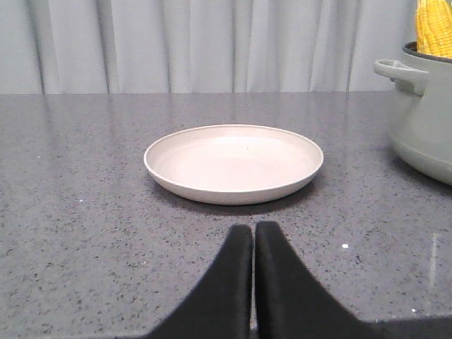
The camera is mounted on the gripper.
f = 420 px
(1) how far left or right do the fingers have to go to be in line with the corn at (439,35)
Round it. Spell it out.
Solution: Right by twenty-one centimetres
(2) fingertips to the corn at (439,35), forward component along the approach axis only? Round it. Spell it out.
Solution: Thirty-six centimetres
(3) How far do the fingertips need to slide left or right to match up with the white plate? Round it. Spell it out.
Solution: Left by three centimetres
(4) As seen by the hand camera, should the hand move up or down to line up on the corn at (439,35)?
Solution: Up
